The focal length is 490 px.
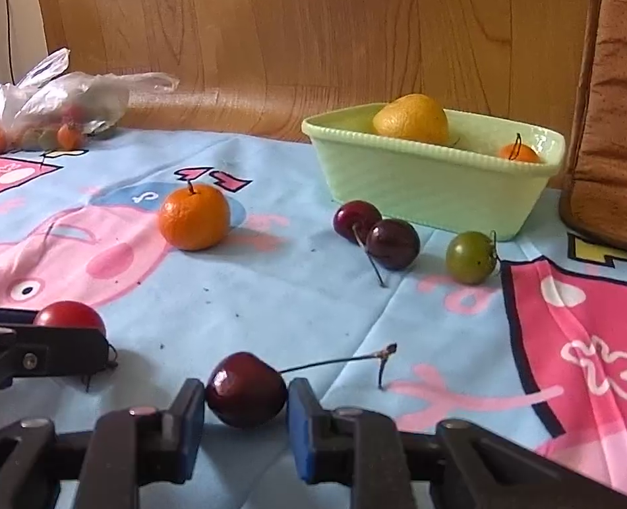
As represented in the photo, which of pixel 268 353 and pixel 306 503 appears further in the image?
pixel 268 353

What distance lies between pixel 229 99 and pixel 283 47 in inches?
3.90

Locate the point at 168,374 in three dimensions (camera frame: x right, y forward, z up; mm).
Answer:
(-57, 185, -48)

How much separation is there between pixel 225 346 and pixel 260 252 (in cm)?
8.2

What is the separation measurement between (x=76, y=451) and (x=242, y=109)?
51.7 cm

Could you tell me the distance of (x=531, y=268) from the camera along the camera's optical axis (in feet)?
0.826

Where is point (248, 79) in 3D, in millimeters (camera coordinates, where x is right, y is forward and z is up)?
(-71, 544, 204)

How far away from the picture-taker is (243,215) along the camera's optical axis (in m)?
0.320

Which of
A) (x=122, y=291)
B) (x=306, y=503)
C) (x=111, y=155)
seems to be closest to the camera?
(x=306, y=503)

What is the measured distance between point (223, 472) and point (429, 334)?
0.346 ft

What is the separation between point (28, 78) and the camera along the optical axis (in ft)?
1.774

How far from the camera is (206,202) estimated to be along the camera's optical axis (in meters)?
0.268

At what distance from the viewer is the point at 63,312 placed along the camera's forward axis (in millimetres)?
178

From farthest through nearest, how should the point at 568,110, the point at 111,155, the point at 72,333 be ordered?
the point at 111,155, the point at 568,110, the point at 72,333

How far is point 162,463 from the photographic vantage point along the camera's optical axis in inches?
3.53

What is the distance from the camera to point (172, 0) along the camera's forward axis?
1.745 ft

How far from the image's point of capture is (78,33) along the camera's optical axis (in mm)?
624

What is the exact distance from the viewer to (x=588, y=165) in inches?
15.38

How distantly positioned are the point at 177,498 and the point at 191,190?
17.8 centimetres

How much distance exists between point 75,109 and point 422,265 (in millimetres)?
440

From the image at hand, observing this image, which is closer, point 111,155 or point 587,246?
point 587,246

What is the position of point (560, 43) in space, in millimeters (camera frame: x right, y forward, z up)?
(228, 376, 190)

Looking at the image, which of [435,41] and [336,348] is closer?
[336,348]
